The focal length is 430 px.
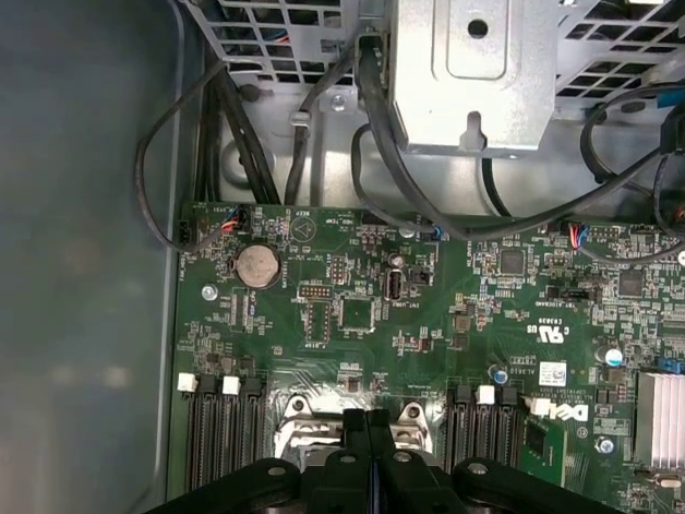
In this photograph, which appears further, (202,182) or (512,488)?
(202,182)

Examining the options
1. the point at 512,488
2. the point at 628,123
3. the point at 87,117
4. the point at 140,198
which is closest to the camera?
the point at 512,488

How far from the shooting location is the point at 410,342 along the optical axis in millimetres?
209

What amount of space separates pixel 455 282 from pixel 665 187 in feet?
0.375

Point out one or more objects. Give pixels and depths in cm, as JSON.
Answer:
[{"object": "green motherboard", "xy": [356, 269], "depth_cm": 21.0}]

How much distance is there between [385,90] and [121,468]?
0.176 m

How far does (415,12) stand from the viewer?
0.427 ft

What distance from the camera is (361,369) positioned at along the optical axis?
20.9 cm

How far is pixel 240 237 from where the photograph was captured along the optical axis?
21.2cm

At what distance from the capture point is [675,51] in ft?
0.556

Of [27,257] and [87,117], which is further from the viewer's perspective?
[87,117]

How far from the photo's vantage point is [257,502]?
96mm

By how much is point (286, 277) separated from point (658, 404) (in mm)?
182

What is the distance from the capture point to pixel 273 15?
16.0 centimetres

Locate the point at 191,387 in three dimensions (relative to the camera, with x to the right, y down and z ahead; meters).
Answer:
(-0.068, 0.059, 0.193)

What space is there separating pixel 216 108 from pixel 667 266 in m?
0.239

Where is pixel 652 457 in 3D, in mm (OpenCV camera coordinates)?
(143, 93, 197)

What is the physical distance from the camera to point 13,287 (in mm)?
109
